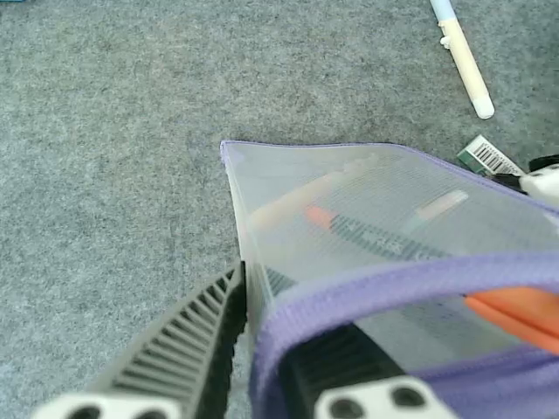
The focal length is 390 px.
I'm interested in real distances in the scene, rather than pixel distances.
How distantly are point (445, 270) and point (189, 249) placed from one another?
21.4 centimetres

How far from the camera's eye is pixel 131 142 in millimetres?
298

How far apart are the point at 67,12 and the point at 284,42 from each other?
0.591ft

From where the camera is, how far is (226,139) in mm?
294

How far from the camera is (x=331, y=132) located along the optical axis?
29.2cm

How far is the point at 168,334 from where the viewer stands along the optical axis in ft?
0.32

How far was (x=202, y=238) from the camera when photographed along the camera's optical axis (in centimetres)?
28.1

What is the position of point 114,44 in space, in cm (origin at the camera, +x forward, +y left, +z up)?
(31.5, 12.9, 13.1)

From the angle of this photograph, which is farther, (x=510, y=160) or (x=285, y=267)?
(x=510, y=160)

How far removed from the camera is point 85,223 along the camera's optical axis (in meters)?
0.29

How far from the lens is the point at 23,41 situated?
32.0 cm

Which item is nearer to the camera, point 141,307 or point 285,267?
point 285,267

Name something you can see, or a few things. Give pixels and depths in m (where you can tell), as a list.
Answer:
- table (105, 131): 0.301 m
- pouch (368, 218)

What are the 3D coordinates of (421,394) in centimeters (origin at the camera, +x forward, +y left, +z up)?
(7.1, -2.6, -3.3)

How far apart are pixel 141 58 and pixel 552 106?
0.31 meters

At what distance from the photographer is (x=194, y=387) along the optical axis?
0.08 m

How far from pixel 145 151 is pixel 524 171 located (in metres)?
0.27
